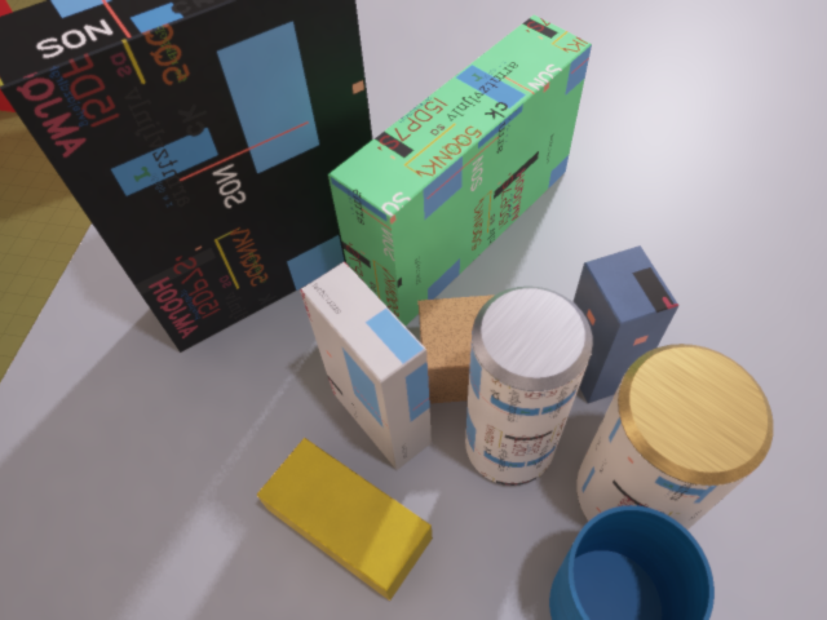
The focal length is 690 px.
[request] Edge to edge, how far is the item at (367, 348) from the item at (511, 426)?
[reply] 2 cm
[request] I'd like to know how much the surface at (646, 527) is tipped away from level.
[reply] 89°
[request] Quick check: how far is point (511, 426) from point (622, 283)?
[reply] 10 cm
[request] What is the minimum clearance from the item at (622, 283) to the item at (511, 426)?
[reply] 3 cm
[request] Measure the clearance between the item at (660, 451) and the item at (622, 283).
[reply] 3 cm
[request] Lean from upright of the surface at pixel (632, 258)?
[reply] 90°
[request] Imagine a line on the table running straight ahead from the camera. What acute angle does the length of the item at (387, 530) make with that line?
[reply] 50°
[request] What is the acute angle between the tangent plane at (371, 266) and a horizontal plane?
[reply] 90°
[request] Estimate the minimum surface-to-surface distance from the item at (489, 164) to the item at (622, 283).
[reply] 9 cm
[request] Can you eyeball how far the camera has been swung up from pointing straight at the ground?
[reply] 32°
